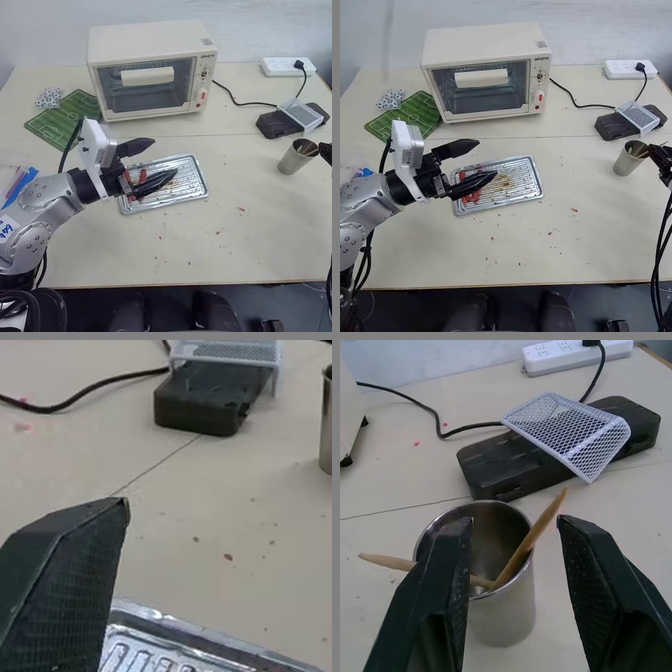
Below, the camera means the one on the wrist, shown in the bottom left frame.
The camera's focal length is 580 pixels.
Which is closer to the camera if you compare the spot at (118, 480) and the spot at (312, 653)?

spot at (312, 653)

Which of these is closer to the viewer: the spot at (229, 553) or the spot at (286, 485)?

spot at (229, 553)

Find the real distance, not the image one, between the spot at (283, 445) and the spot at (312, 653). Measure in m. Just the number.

0.248

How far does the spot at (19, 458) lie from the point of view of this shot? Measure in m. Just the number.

0.488

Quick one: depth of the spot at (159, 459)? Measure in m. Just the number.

0.489

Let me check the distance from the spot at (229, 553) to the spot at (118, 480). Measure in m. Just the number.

0.121

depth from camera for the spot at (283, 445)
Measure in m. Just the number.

0.516

